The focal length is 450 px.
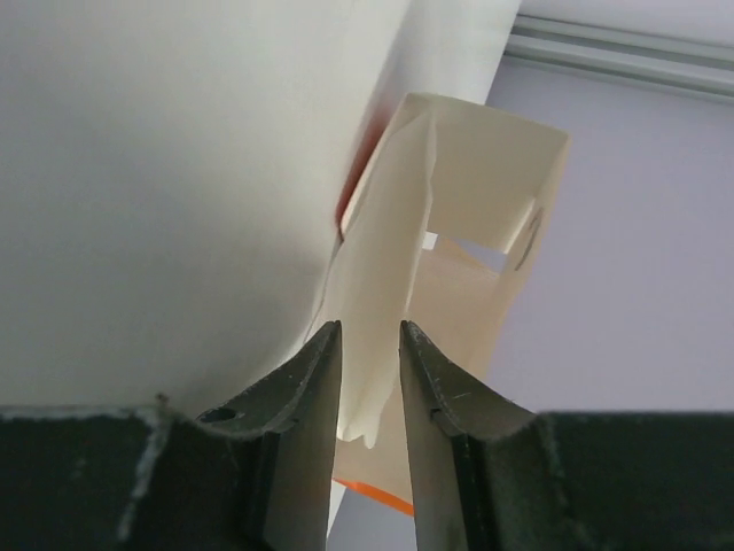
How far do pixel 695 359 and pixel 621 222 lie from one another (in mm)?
123

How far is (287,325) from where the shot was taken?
133 mm

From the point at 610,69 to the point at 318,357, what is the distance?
0.41m

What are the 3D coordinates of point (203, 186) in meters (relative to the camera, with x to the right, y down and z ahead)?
(-0.031, -0.017, 0.081)

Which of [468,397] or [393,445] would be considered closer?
[468,397]

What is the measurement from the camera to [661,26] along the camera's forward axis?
13.84 inches

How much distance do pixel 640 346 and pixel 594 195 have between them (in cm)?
13.0

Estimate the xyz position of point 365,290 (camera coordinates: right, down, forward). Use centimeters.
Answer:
(-0.2, 0.4, 14.7)

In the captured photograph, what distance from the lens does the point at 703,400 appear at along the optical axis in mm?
346

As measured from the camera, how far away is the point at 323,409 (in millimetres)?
98

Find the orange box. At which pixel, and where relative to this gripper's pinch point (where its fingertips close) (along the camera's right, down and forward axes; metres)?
(482, 172), offset (0.038, -0.052, 0.000)

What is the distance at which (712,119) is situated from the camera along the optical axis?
368 millimetres

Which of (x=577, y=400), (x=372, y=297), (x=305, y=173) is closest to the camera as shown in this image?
(x=305, y=173)

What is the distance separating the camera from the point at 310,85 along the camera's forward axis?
10.3 cm

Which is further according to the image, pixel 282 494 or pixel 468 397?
pixel 468 397

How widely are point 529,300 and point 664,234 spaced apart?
0.397ft

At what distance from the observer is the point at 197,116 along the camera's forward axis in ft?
0.24

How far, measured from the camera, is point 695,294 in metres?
0.36
